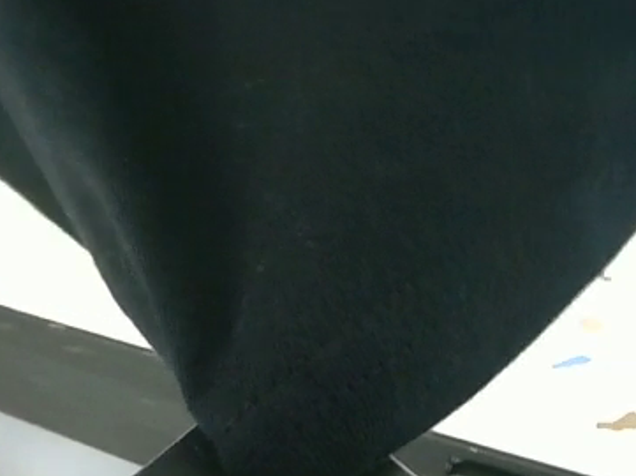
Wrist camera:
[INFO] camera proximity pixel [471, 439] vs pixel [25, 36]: Pixel [25, 36]
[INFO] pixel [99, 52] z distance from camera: 198 mm
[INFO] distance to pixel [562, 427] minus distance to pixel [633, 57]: 103 mm
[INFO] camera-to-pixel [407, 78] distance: 173 mm
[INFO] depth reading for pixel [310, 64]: 180 mm
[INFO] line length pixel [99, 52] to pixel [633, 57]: 141 mm
